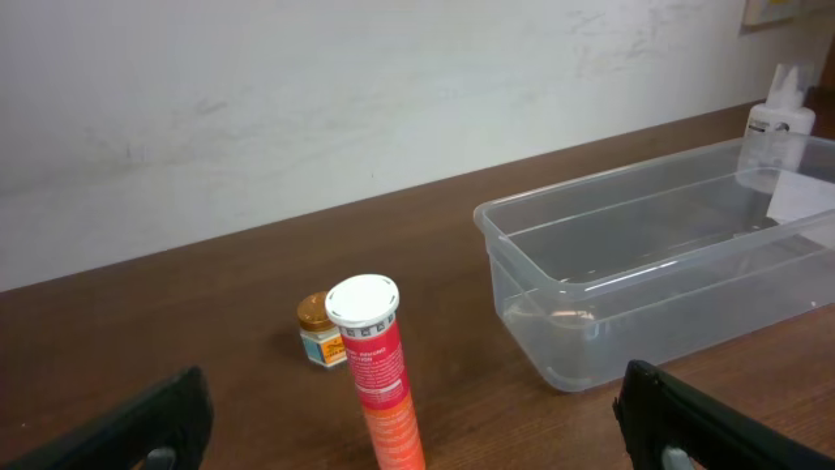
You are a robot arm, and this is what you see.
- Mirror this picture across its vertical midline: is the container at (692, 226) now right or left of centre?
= left
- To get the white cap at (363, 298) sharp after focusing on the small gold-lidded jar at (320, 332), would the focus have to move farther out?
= no
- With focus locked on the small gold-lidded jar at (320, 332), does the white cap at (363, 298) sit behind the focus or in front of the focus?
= in front of the focus
